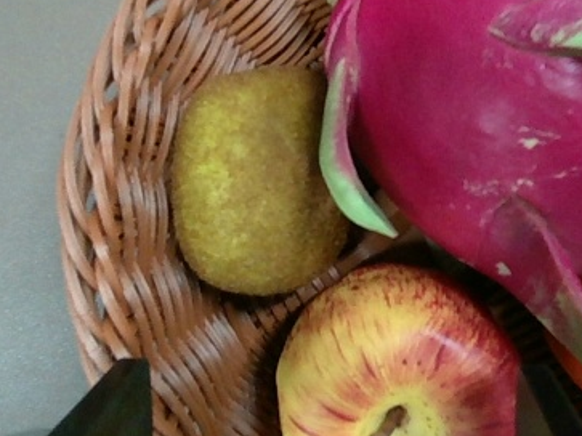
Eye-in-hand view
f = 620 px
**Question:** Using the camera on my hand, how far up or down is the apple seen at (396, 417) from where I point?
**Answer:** A correction of 0.7 centimeters down.

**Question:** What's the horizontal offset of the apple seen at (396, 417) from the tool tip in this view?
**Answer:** Around 1.7 centimeters right.

